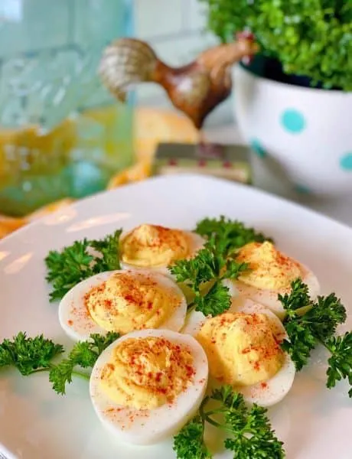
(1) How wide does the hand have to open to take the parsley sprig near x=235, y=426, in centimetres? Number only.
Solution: 3.6
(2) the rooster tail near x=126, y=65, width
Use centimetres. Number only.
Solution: 3.4
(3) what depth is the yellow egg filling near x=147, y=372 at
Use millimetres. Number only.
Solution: 446
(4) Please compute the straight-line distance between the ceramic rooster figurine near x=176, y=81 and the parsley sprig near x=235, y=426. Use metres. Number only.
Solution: 0.261
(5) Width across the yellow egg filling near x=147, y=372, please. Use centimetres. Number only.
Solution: 3.9
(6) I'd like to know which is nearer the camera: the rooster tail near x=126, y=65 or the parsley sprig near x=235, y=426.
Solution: parsley sprig
